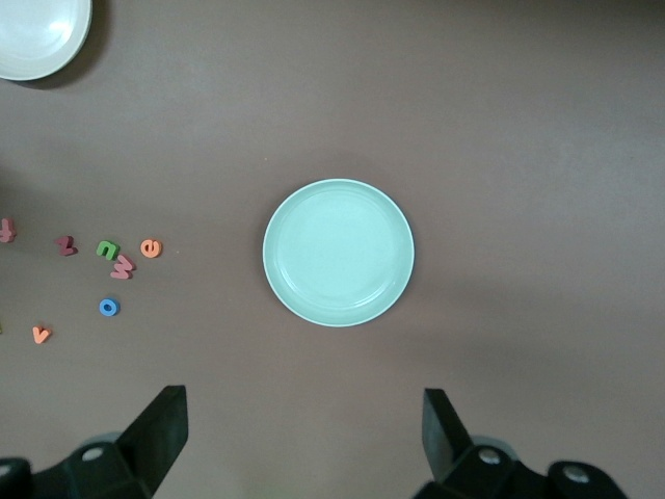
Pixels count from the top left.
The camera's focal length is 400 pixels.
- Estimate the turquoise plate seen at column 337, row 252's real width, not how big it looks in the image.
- 0.200 meters
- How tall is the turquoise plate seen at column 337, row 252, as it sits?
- 0.018 meters
